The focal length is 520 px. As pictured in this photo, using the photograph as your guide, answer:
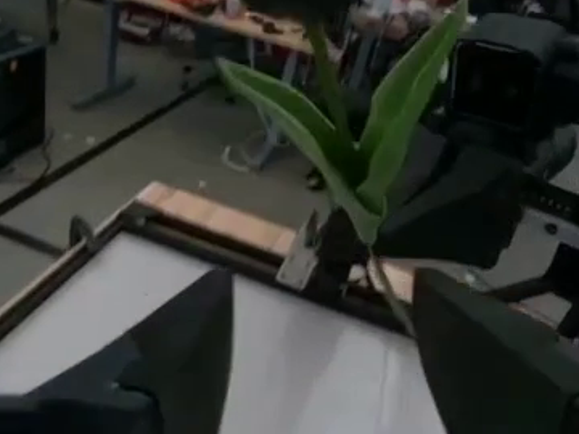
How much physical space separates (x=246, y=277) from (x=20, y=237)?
1588 millimetres

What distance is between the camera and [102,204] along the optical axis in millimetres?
2404

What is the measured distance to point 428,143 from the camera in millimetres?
262

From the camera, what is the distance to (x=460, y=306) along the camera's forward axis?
0.087 metres

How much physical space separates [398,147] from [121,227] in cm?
79.7

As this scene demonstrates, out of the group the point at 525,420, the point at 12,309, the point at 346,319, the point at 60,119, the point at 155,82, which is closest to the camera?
the point at 525,420

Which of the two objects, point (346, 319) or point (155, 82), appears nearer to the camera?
point (346, 319)

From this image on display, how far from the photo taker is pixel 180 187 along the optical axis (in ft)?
8.887

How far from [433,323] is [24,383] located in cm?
64.4

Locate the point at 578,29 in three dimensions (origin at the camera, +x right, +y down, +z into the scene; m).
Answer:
(0.153, -0.100, 0.275)

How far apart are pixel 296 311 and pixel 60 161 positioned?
220.0 centimetres

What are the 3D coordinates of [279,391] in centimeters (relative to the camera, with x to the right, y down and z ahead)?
(-1.4, 22.9, 69.0)

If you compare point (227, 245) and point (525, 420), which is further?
point (227, 245)

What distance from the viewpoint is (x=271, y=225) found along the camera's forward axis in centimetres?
101.6

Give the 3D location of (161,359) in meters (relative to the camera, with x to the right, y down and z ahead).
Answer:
(-0.016, 0.018, 0.067)

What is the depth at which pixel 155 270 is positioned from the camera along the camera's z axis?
32.81 inches

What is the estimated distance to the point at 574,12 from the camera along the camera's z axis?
27.5cm

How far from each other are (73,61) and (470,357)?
4.249m

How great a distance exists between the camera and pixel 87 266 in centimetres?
80.3

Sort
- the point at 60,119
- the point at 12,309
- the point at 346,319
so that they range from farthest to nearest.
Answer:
the point at 60,119 → the point at 346,319 → the point at 12,309

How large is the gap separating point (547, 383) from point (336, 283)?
2.606 feet

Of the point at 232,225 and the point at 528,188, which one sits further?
the point at 232,225

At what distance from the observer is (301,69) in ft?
10.295
